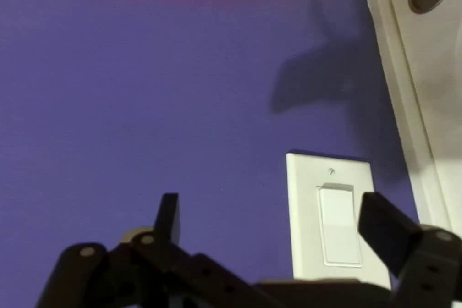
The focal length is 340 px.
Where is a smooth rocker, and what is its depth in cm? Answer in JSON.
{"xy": [339, 224], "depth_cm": 27.5}
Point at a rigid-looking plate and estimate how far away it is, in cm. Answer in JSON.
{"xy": [305, 229], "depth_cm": 26.7}
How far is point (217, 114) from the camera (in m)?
0.295
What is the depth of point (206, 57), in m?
0.314
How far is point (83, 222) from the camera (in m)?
0.245
